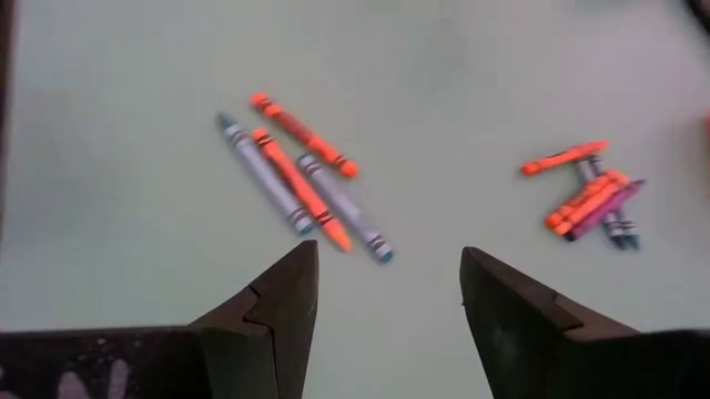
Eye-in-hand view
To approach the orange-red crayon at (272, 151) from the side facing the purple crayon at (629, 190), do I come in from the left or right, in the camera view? right
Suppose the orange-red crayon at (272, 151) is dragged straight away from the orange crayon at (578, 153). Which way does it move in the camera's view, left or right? left
